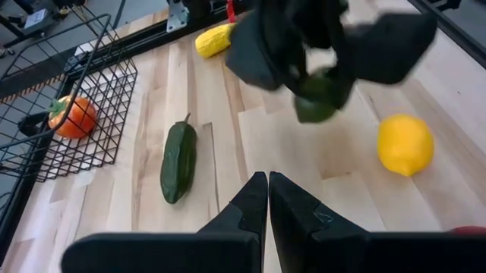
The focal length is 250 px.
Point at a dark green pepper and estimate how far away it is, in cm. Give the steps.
Position in the image: (178, 170)
Edges: (164, 156), (195, 161)
Size in the image = √((195 − 164)² + (161 − 156)²) = 31 px
Actual size ≈ 4.4 cm
Distance = focal length × actual size / size in the image = 250 × 4.4 / 31 = 35.5 cm
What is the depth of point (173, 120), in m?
0.426
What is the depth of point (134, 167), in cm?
39.6
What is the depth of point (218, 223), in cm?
6.3
